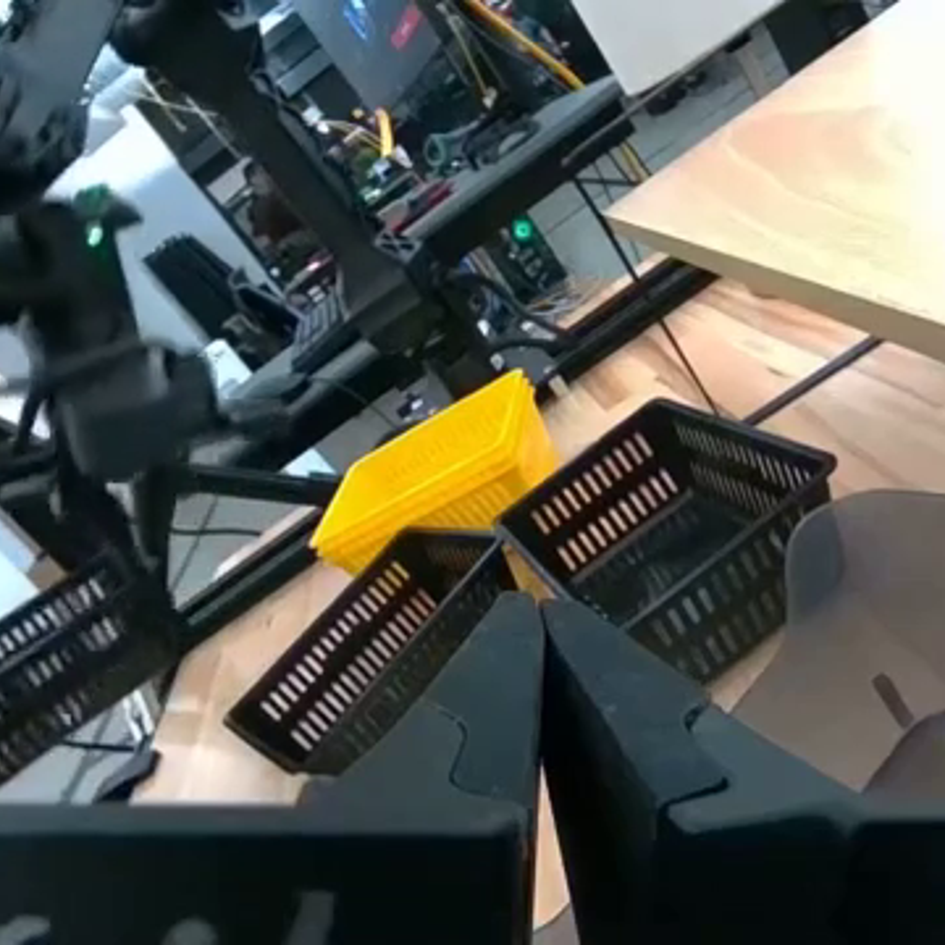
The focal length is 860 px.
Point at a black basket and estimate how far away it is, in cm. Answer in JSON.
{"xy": [279, 712], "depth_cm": 47.0}
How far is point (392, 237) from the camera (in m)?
0.697
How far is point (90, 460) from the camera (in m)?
0.405
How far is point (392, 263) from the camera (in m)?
0.679
